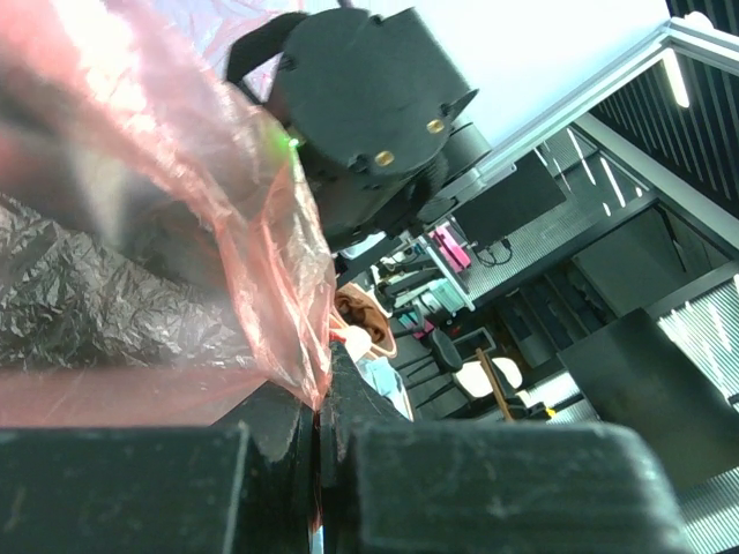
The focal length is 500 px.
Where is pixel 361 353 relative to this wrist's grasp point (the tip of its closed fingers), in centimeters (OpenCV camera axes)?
(-0.1, 12.7, 80.0)

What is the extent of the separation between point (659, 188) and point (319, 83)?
4822mm

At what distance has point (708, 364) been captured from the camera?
144.73 inches

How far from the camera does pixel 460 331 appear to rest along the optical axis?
416.5 cm

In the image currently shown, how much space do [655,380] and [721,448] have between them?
54.4cm

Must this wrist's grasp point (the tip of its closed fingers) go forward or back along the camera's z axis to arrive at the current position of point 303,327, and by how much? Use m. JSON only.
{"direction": "back", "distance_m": 0.045}

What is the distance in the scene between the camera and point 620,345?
12.595 feet

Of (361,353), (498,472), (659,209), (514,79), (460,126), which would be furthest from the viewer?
(659,209)

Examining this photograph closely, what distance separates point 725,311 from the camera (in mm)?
3763

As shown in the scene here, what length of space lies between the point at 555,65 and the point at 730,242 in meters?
3.733

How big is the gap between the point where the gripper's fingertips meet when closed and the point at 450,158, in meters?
0.128

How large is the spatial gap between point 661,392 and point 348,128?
13.052 ft

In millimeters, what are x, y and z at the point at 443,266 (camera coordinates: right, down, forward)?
(168, -25, 1172)

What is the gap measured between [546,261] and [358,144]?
502.9 centimetres

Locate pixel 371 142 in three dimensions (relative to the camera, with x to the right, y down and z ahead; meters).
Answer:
(0.000, -0.038, 0.143)

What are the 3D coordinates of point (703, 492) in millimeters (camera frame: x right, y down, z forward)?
(2080, 1348, 3277)

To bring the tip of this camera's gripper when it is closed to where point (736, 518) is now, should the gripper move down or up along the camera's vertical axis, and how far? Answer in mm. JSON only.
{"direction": "down", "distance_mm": 1435}

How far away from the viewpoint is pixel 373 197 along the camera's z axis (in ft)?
0.547

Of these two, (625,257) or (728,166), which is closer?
(728,166)

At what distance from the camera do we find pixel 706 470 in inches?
123.91

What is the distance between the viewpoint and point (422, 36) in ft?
0.514

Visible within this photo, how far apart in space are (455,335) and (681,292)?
1.725 m

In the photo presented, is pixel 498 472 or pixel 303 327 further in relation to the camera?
pixel 303 327

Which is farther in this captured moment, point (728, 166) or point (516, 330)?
point (516, 330)

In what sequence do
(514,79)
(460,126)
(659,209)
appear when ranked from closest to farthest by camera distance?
1. (460,126)
2. (514,79)
3. (659,209)

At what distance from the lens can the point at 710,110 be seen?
129.83 inches

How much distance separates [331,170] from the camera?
0.146 m
